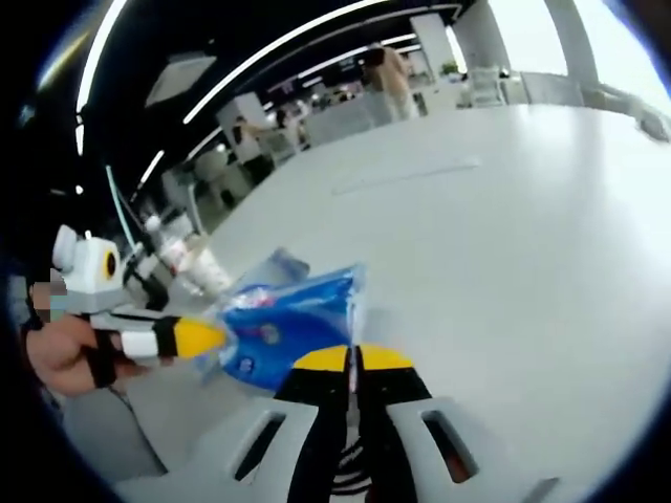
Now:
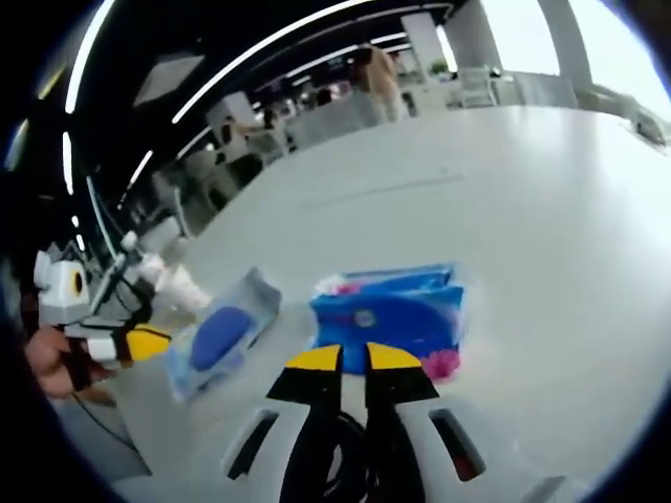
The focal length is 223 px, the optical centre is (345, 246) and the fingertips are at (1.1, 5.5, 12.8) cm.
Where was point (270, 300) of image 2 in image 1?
[299, 275]
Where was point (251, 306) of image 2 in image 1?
[278, 282]
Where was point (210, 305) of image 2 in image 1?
[234, 285]
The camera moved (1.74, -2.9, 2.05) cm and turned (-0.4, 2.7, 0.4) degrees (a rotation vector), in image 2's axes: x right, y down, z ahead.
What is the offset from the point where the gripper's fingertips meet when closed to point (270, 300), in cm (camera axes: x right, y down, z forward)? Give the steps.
Match in image 1: (299, 275)
Lens distortion: too large to triangulate
Estimated depth ≈ 23.6 cm
Right of the camera ≈ -8.4 cm
Down from the camera ≈ 6.2 cm
From the fingertips = (right, down, depth) − fingertips = (-8.4, 6.2, 23.6) − (1.1, 5.5, 12.8) = (-9.5, 0.7, 10.8) cm
Would the fingertips close on that exact spot? no
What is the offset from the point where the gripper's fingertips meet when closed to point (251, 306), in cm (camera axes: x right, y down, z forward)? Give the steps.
Match in image 1: (278, 282)
Lens distortion: too large to triangulate
Estimated depth ≈ 25.0 cm
Right of the camera ≈ -11.6 cm
Down from the camera ≈ 7.5 cm
From the fingertips = (right, down, depth) − fingertips = (-11.6, 7.5, 25.0) − (1.1, 5.5, 12.8) = (-12.7, 2.0, 12.2) cm
Would the fingertips close on that exact spot? no
